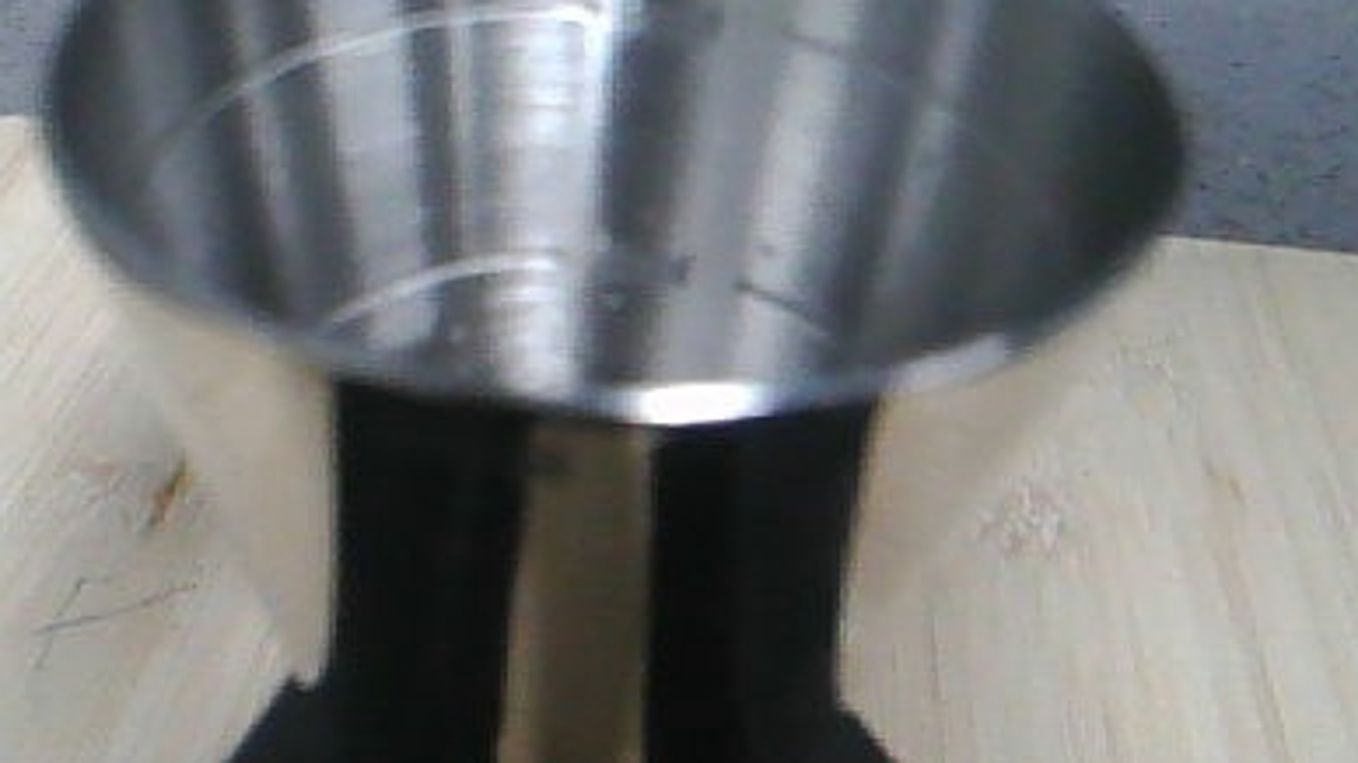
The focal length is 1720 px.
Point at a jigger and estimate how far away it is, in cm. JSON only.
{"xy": [600, 222], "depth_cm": 10.1}
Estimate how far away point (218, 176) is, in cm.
8.7
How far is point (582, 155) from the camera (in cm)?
9.9
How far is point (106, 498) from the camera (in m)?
0.237
